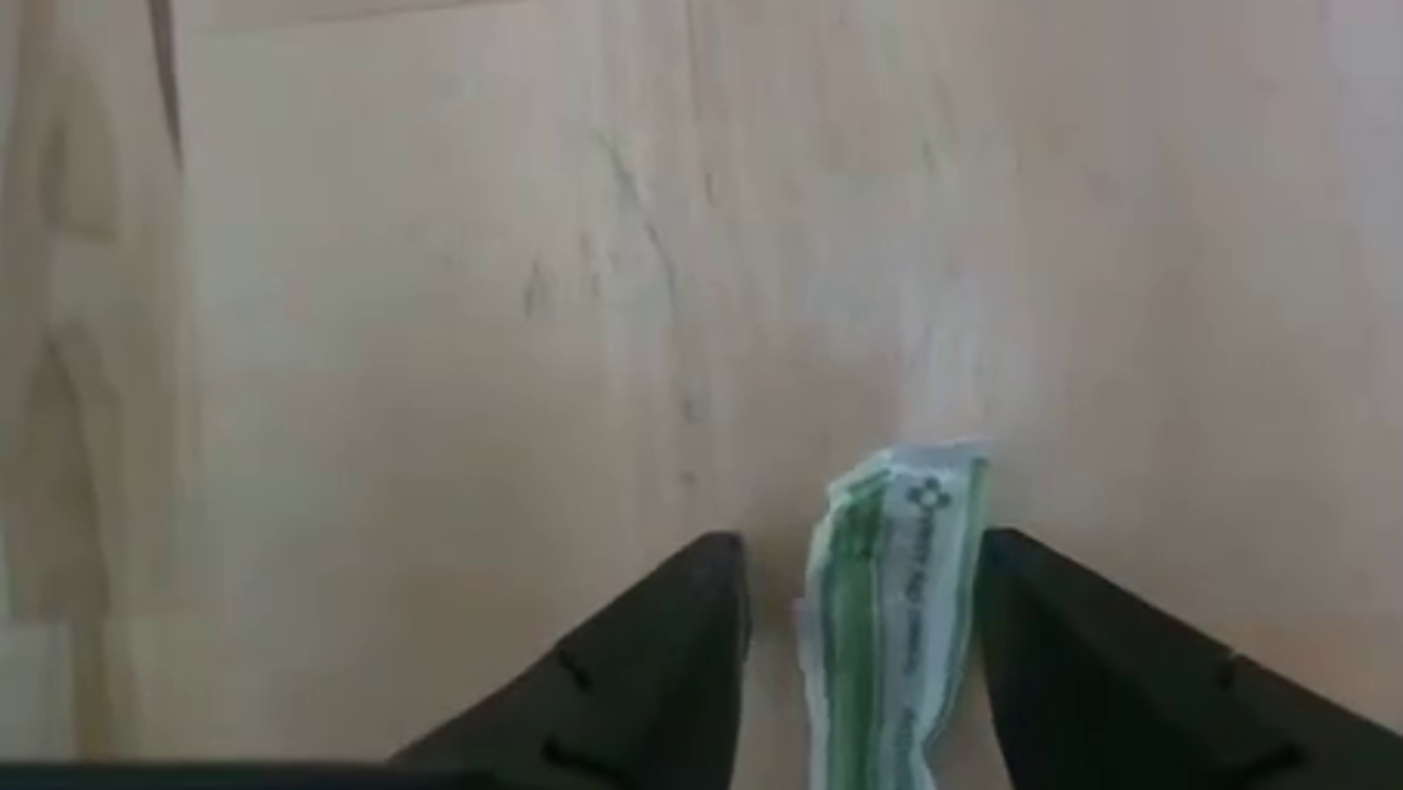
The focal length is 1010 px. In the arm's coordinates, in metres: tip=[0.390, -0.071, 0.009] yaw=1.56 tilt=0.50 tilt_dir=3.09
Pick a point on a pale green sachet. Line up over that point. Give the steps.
Pale green sachet: at (896, 633)
Where the gripper would land: (857, 567)
Gap right in the image ≈ 0.004 m
Gap up in the image ≈ -0.007 m
Image right, in the arm's axes = (cos(yaw), sin(yaw)) = (cos(1.56), sin(1.56)) = (0.011, 1.000)
Image up, in the arm's axes = (-sin(yaw), cos(yaw)) = (-1.000, 0.011)
Move = gap right · image right + gap up · image up = 0.004 · (0.011, 1.000) + (-0.007) · (-1.000, 0.011) = (0.007, 0.004) m
Target = tip + move = (0.390, -0.071) + (0.007, 0.004) = (0.397, -0.067) m
Distance to move = √(0.007² + 0.004²) = 0.008 m
Lined up before the move (within 0.02 m)? 0.008 < 0.02, so yes
